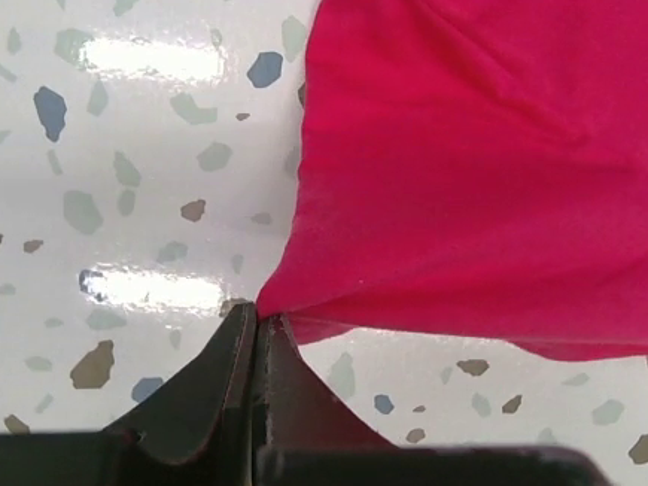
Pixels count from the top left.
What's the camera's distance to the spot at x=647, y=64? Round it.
0.25 m

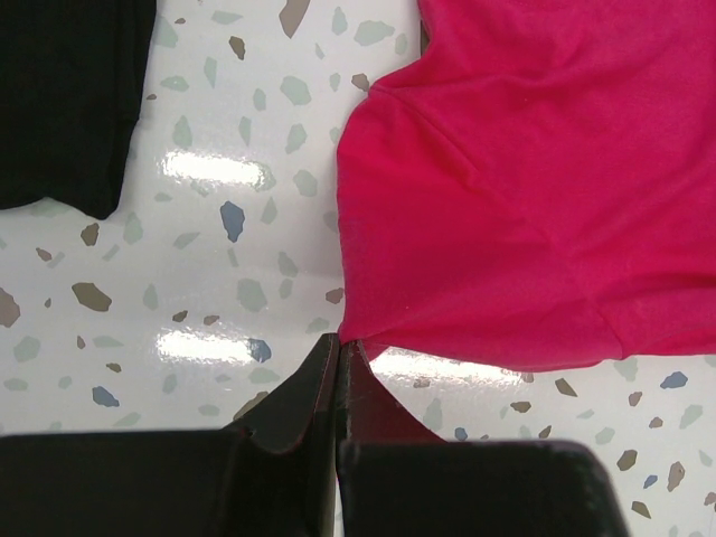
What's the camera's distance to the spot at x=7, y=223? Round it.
0.22 m

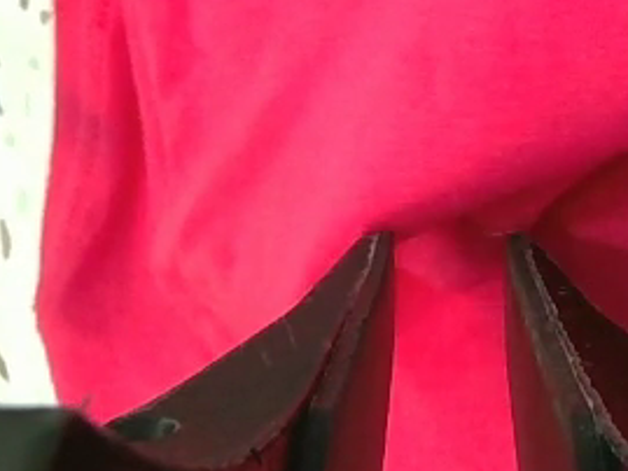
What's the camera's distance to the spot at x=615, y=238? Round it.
0.14 m

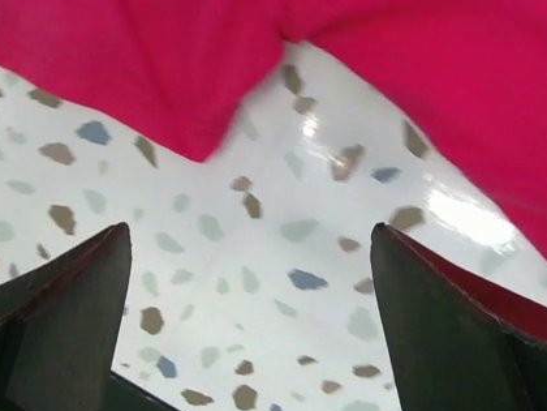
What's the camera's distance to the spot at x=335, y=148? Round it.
0.24 m

